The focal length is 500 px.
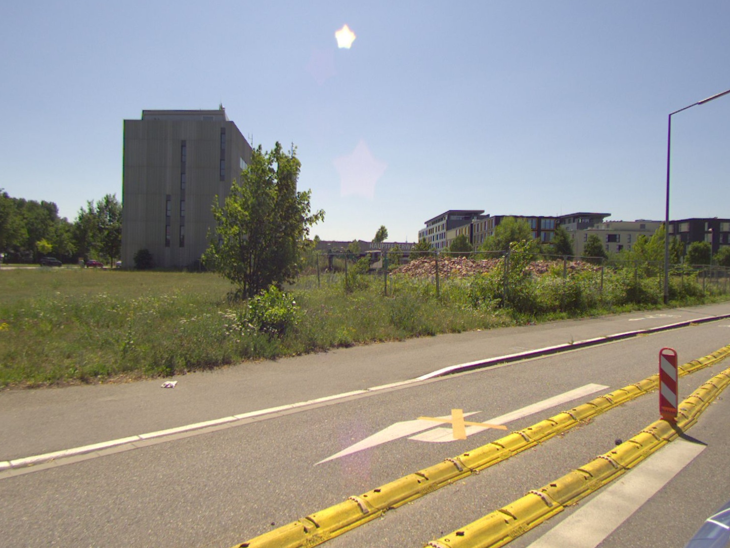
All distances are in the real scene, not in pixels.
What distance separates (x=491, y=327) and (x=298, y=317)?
5544 mm

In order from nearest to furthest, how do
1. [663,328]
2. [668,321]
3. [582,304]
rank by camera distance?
[663,328] < [668,321] < [582,304]

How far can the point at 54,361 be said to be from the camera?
20.8ft

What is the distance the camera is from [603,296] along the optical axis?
19635 millimetres

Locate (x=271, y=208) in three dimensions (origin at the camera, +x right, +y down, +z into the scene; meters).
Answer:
(-3.03, -2.05, 16.04)

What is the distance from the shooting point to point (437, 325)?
11667 millimetres

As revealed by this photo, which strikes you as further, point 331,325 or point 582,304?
point 582,304

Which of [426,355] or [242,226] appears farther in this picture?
[242,226]

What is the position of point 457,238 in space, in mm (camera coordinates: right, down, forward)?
(14365, -5407, 80504)

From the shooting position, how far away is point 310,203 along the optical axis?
16871 mm

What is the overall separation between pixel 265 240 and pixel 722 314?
17.2 metres

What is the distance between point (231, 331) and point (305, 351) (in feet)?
4.29

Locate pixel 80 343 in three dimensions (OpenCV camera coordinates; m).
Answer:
(-4.43, 1.03, 7.44)

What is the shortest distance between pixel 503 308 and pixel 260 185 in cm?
832

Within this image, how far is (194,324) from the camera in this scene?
8.27 m

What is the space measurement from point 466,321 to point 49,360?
9.08m

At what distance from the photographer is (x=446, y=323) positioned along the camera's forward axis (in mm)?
11845

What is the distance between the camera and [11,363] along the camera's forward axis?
6.11 m

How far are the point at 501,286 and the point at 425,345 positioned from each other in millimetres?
6083

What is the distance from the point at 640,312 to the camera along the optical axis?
754 inches

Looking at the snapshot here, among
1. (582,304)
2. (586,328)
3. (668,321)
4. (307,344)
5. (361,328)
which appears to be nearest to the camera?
(307,344)

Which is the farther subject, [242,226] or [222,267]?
[242,226]

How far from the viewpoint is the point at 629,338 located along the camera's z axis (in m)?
12.4
